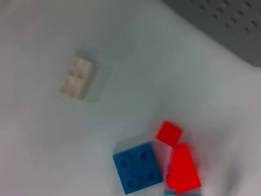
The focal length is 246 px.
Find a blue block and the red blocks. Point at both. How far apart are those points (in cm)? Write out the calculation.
Blue block: pixel (138, 167), depth ≈ 18.5 cm
Red blocks: pixel (181, 169), depth ≈ 18.2 cm
Difference across the image ≈ 3.2 cm
Depth difference = 18.5 - 18.2 = 0.3 cm
Total distance = √(difference across the image² + depth difference²) = √(3.2² + 0.3²) = 3.2 cm
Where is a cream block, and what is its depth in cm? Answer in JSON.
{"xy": [78, 78], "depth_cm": 19.2}
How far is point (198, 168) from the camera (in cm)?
19.5
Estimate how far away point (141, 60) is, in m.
0.202
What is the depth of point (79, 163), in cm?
19.4
